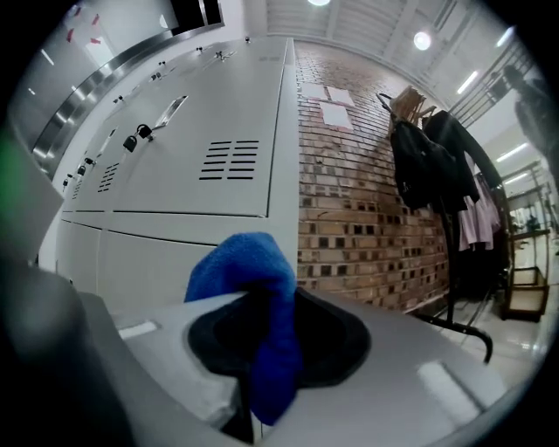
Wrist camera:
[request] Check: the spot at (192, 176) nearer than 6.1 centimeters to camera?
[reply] Nope.
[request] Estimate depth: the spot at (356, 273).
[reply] Looks like 53.0 centimeters.
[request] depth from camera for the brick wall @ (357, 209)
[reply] Estimated at 59.7 centimeters.
